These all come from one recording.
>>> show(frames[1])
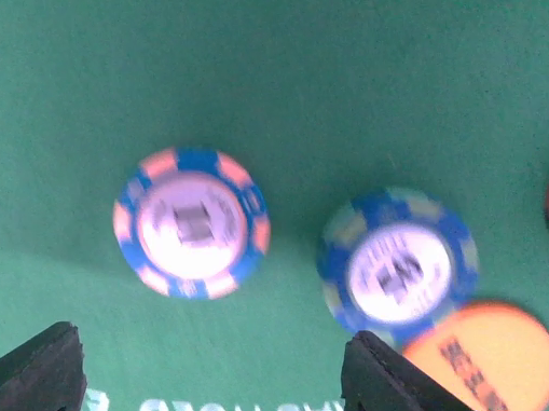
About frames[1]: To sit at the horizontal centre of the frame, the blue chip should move left.
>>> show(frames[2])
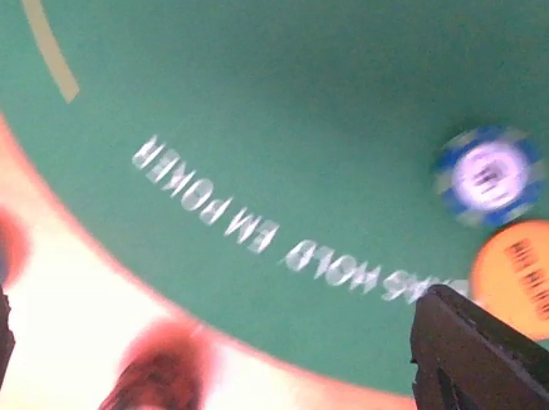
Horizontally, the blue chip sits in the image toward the right.
